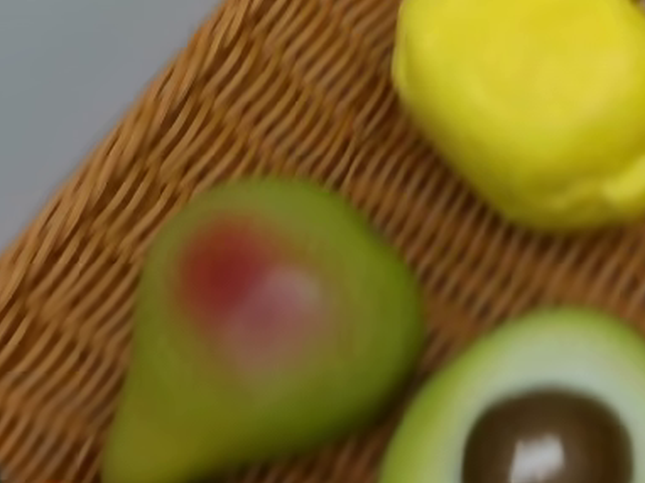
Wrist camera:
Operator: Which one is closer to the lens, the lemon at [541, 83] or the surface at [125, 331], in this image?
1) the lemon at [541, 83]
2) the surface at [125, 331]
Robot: 1)
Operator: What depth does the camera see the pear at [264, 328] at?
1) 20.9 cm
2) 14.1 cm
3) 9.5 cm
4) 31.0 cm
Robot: 1)
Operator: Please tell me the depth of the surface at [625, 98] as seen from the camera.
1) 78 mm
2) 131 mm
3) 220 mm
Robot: 3)
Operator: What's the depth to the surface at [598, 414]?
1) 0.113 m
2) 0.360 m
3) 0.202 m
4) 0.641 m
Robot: 3)
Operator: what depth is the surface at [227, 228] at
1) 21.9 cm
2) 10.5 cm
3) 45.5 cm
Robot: 1)
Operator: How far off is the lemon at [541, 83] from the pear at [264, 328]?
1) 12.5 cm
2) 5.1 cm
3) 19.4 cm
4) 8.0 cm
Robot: 4)
